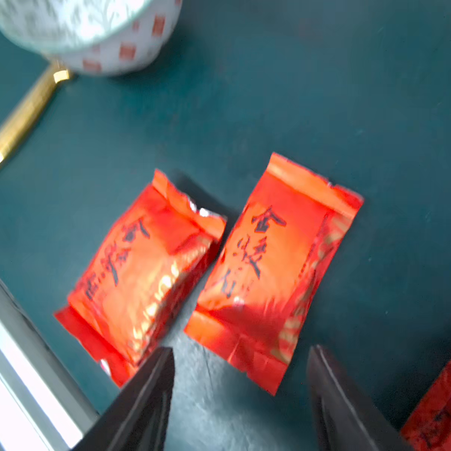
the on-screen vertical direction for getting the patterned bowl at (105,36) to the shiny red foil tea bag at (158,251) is down
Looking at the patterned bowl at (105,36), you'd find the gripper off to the right in this shot.
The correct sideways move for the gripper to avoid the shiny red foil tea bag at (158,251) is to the right.
